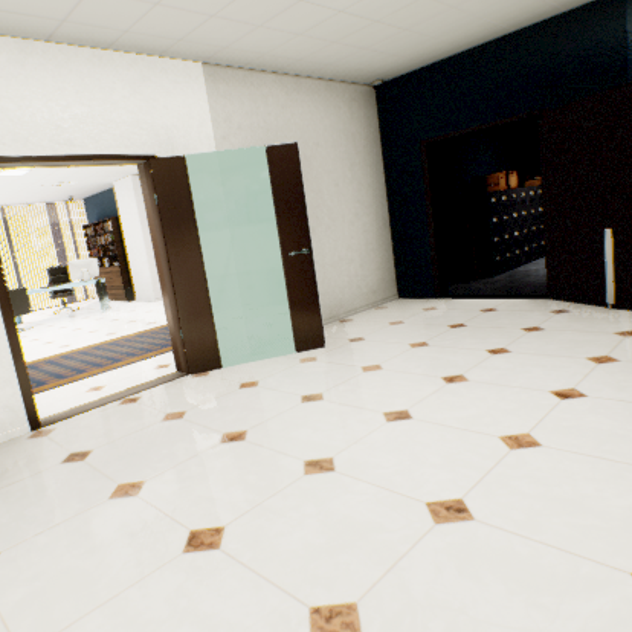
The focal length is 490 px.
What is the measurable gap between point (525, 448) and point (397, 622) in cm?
132

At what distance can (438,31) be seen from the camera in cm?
511

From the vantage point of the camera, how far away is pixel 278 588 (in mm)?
1782

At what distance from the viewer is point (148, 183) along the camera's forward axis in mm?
4478

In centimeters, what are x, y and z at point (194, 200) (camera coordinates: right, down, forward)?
(-122, -115, 477)

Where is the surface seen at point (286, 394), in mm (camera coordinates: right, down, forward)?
(-250, 617, 3830)

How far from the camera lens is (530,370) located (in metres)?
3.70

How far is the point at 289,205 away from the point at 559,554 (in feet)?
12.2

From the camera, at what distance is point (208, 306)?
15.3ft

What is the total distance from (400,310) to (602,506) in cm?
449

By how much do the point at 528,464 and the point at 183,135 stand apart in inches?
160

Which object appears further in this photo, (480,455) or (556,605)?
(480,455)

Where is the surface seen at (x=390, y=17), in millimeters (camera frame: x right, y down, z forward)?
(655, -2723, 4509)

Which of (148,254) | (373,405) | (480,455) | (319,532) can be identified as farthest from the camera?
(148,254)

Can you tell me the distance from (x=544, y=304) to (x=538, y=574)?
4487mm

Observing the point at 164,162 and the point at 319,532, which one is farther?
the point at 164,162

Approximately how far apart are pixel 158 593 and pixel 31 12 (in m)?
3.74

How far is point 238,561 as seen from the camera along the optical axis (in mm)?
1951

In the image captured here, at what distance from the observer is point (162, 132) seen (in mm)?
4490

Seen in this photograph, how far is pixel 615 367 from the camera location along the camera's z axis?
11.7 ft

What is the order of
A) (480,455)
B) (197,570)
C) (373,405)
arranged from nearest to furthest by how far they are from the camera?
1. (197,570)
2. (480,455)
3. (373,405)

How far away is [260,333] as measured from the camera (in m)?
5.45

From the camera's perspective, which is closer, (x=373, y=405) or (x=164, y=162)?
(x=373, y=405)
